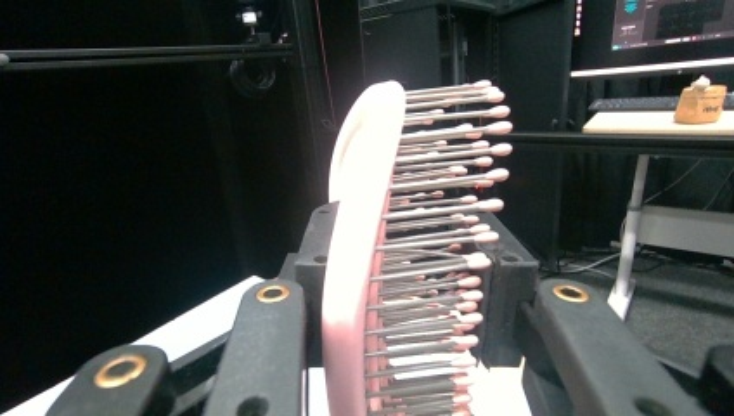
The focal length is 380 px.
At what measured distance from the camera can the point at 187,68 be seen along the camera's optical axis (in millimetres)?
1102

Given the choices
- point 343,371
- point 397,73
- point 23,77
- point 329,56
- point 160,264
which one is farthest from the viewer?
point 397,73

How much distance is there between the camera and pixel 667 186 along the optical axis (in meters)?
1.479

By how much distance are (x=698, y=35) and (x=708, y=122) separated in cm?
40.2

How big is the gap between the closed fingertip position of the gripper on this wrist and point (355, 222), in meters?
0.046

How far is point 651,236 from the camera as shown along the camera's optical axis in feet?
4.396

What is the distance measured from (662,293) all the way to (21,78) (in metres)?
2.127

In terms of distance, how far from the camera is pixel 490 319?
78 mm

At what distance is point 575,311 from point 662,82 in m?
1.699

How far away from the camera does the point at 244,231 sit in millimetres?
1361

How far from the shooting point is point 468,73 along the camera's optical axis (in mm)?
1745

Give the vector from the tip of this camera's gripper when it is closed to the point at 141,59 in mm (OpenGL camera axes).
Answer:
(-560, 368, -802)

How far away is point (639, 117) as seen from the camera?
1.024 m

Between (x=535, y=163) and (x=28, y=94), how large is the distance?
160.2cm

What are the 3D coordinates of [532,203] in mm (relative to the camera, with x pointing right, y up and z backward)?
(708, 18, -1601)

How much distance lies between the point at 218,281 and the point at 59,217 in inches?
20.53

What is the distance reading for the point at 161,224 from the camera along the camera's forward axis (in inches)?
44.41

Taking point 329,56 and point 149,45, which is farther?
point 329,56

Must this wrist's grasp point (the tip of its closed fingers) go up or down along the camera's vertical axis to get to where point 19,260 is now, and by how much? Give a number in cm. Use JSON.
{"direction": "down", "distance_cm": 11.8}

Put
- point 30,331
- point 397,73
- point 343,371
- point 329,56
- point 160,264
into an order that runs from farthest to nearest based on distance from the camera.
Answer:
point 397,73
point 329,56
point 160,264
point 30,331
point 343,371

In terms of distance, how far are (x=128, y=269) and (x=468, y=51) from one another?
5.209 feet

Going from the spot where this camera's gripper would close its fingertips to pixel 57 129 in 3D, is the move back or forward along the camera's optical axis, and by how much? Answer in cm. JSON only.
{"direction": "forward", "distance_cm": 77.4}

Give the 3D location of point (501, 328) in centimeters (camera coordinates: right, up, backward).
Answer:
(2.8, -2.5, -7.8)

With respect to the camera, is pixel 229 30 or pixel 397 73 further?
pixel 397 73

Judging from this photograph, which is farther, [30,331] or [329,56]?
[329,56]

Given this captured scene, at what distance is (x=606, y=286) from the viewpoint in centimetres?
154.3

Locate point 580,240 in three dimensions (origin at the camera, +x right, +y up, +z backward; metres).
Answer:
(1.011, -0.152, -1.765)
